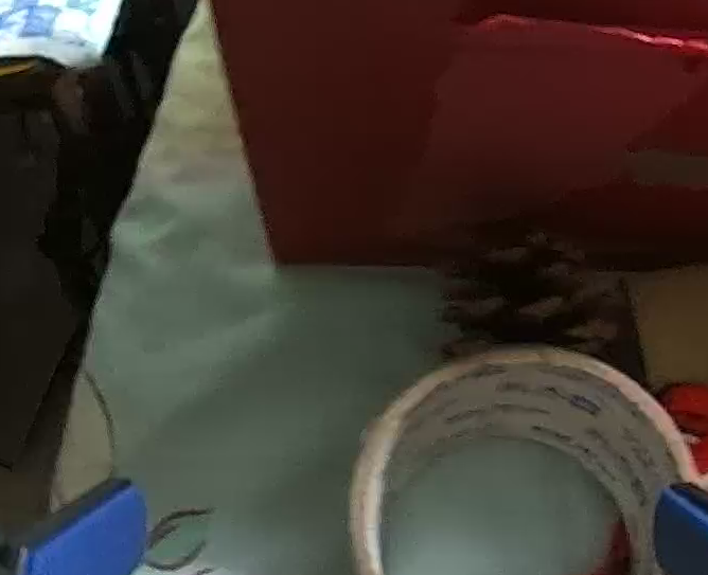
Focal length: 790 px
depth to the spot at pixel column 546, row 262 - 228 mm
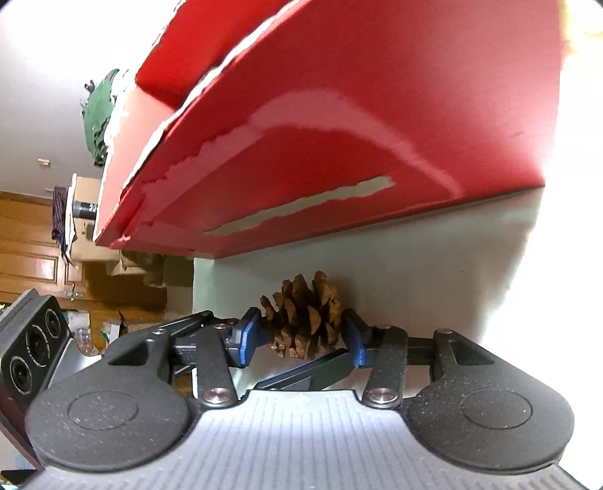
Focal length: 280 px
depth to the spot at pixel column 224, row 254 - 253 mm
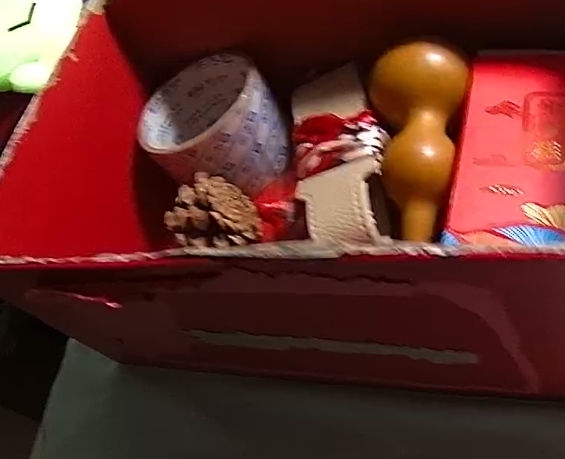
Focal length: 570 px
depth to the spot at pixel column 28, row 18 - 486 mm
